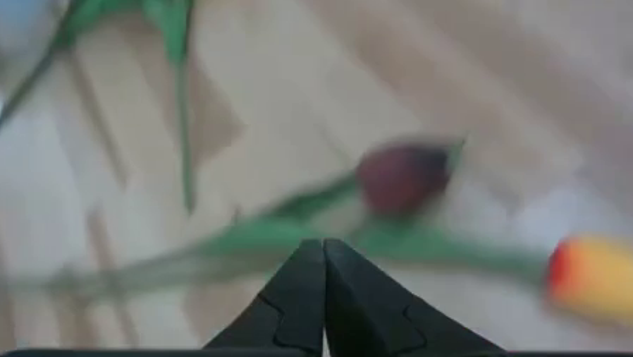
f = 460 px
* **deeper of the maroon tulip @ (405, 174) and pixel (409, 138):** pixel (409, 138)
* **pixel (254, 50) depth:** 33.9 centimetres
* **pixel (375, 216) distance from the maroon tulip @ (405, 174):** 4.1 centimetres
